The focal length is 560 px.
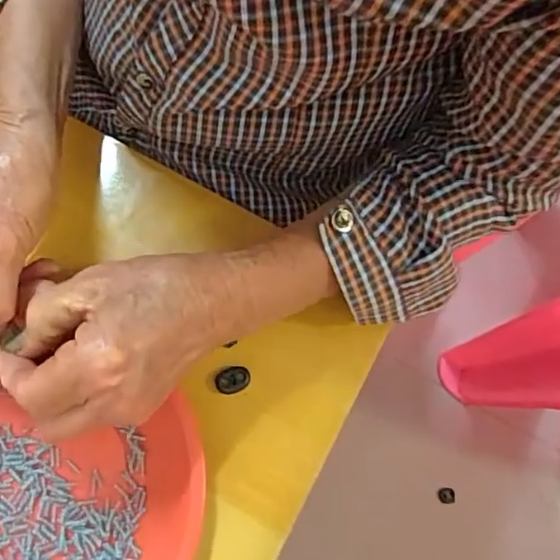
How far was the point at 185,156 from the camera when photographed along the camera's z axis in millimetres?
389

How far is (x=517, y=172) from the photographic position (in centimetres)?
30.7

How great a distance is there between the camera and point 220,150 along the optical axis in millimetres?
391

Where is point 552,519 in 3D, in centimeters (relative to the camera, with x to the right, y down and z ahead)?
(35.5, 31.8, 83.8)

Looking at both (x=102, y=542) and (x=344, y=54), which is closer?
(x=344, y=54)

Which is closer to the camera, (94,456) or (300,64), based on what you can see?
(300,64)

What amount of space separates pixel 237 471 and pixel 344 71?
234 millimetres

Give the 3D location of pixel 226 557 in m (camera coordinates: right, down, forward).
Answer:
(-0.032, 0.158, 0.329)

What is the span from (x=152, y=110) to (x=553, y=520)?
0.788 metres

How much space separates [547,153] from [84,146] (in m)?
0.274

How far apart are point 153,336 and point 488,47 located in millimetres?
191

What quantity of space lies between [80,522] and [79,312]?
0.439 feet

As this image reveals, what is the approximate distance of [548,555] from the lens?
2.716 ft

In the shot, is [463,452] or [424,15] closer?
[424,15]

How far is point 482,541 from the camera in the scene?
2.678ft

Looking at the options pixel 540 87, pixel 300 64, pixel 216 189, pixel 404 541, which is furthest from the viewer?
pixel 404 541

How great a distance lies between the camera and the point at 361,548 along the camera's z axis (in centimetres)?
81.0

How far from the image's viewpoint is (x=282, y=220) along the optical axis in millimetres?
401

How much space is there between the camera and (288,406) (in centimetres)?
35.7

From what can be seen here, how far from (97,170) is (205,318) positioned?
164 millimetres

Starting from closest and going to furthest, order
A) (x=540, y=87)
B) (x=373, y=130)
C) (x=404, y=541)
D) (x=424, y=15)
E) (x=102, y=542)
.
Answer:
(x=424, y=15) → (x=540, y=87) → (x=102, y=542) → (x=373, y=130) → (x=404, y=541)

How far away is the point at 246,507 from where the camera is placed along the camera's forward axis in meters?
0.337

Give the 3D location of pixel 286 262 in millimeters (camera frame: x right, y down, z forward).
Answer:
(2, -10, 295)
